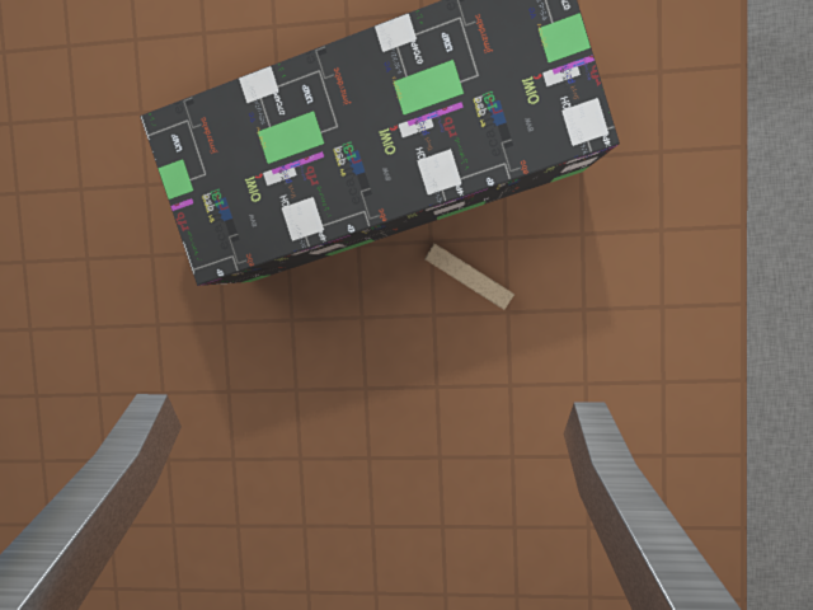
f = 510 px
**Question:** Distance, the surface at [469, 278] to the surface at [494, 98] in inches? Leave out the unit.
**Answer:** 5

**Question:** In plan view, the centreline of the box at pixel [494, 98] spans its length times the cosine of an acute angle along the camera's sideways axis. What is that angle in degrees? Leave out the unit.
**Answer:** 18

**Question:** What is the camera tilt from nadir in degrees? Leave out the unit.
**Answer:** 7

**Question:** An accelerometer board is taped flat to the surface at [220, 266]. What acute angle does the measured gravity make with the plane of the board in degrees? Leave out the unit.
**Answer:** 90

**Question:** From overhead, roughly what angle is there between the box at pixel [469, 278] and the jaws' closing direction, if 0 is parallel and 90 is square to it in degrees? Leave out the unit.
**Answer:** 32

